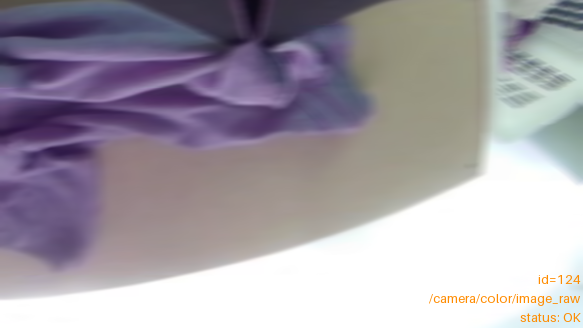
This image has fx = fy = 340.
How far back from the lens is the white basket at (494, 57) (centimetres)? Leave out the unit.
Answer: 33.4
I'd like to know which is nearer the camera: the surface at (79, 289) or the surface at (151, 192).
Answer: surface at (151, 192)
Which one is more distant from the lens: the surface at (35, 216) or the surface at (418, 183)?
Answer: surface at (418, 183)
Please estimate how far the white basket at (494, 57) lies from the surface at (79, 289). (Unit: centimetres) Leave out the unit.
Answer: 62.9
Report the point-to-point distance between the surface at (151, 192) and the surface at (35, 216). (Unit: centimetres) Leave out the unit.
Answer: 16.2
